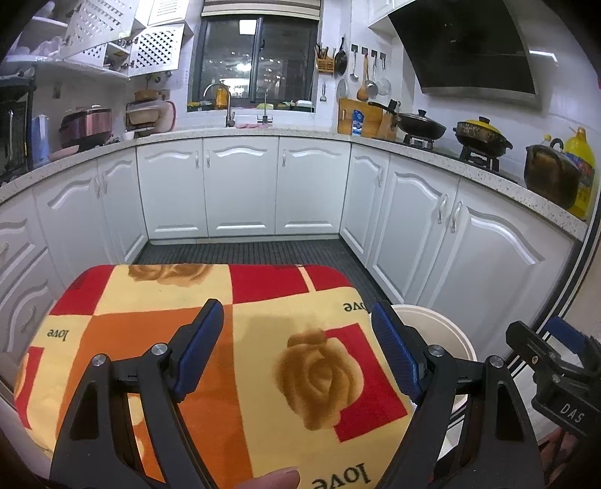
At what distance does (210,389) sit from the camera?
0.208 meters

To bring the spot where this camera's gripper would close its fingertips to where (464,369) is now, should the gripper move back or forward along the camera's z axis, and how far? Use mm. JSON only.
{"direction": "back", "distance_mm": 71}

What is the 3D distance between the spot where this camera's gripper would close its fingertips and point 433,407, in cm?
9.4

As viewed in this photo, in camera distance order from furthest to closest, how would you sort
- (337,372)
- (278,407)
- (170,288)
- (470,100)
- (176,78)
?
(176,78), (470,100), (170,288), (337,372), (278,407)

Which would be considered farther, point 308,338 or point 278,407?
point 308,338

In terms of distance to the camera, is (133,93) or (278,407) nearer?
(278,407)

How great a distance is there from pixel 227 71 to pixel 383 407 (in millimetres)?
2218

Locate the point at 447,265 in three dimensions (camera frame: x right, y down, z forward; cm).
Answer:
(51.9, 6.7, 67.5)

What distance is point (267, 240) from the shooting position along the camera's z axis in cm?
158.5

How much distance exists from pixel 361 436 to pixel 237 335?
201mm

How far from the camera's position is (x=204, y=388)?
8.22 inches

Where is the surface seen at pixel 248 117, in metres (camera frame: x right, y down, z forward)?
(-0.377, -0.988, 1.564)

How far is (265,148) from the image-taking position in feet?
4.177

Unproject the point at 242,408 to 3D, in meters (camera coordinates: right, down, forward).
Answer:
(-0.057, 0.171, 0.194)

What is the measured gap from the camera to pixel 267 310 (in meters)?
0.331

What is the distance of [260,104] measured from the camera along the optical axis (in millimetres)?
1608

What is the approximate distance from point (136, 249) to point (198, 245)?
0.439 metres

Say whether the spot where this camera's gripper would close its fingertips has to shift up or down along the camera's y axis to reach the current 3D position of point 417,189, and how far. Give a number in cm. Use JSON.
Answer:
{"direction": "up", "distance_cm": 25.9}

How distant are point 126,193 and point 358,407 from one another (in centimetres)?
140.7

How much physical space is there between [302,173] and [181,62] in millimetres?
1418

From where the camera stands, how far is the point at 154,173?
1184 millimetres

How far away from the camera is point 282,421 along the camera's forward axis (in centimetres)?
18.6

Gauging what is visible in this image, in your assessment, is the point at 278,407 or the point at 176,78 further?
the point at 176,78

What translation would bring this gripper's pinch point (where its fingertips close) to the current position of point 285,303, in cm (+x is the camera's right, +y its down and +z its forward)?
(-1.7, 5.4, 21.6)

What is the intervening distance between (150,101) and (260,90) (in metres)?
0.923

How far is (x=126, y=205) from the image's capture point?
1045 millimetres

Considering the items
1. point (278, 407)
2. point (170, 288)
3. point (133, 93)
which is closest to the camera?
point (278, 407)
